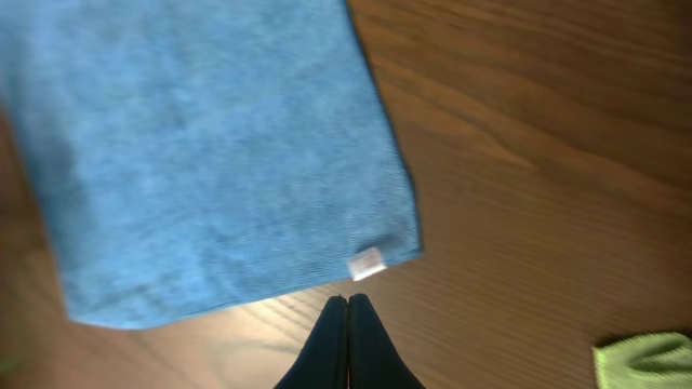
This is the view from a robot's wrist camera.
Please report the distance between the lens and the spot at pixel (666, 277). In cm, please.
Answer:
21.1
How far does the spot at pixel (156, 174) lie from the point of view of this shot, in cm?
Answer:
27.7
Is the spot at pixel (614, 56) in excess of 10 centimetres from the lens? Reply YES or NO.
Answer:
YES
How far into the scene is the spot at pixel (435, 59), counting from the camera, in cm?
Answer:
22.8
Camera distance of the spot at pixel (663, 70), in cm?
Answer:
20.3
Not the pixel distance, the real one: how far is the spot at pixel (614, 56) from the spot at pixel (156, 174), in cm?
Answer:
32.5
